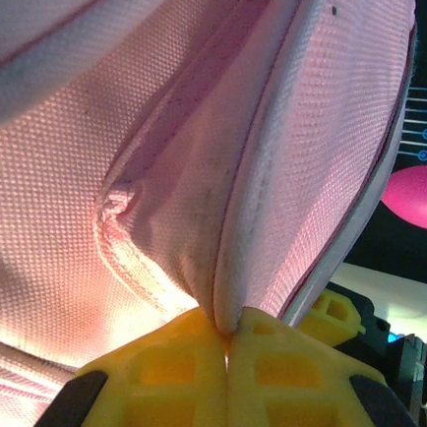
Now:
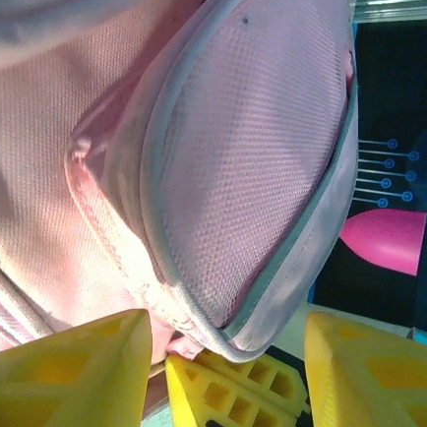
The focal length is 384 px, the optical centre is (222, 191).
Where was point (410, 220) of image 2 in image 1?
out of view
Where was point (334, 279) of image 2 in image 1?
[367, 236]
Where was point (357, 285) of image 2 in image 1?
[392, 242]
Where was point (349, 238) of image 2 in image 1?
[389, 198]
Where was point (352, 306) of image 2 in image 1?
[386, 263]
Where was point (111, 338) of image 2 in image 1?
on the gripper
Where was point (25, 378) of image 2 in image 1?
on the gripper
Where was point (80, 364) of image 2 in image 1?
on the gripper
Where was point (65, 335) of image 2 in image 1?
on the gripper
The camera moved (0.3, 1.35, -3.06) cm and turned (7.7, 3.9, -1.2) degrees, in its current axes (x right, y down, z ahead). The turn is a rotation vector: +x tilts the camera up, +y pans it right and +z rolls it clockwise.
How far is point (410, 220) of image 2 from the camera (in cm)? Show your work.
In image 1: out of view, so can't triangulate
Depth by eye ≈ 49.1 cm
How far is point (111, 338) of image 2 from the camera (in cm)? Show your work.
In image 1: it moves with the camera, so can't triangulate
Depth by eye ≈ 7.5 cm
